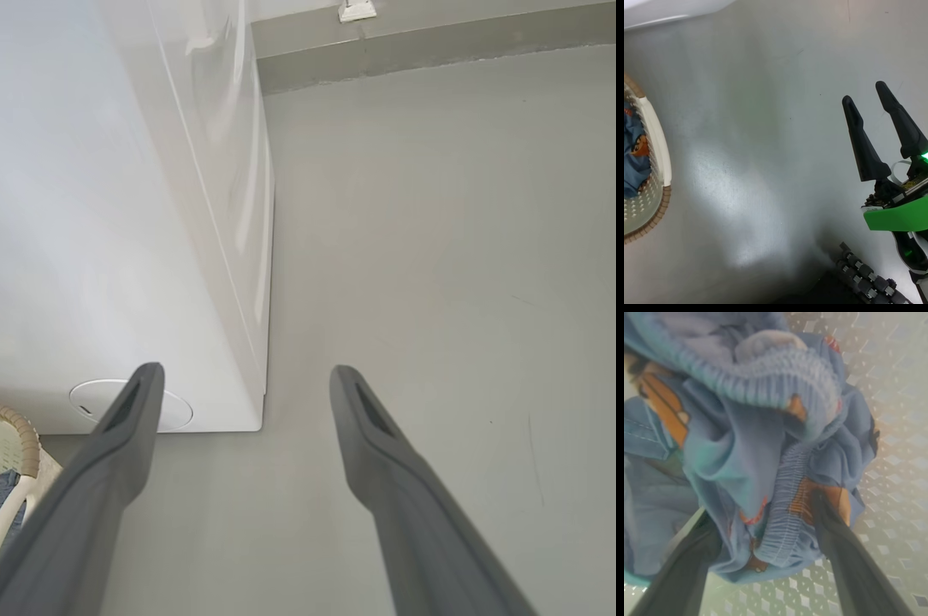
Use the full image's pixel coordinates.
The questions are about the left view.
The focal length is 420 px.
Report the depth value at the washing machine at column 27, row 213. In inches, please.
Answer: 6.7 in
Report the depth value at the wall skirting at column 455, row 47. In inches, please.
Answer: 30.6 in
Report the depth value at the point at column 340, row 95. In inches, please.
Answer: 31.1 in
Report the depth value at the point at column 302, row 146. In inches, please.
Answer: 27.4 in
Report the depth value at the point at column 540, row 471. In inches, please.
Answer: 13.4 in
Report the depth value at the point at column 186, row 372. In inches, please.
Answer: 10.6 in
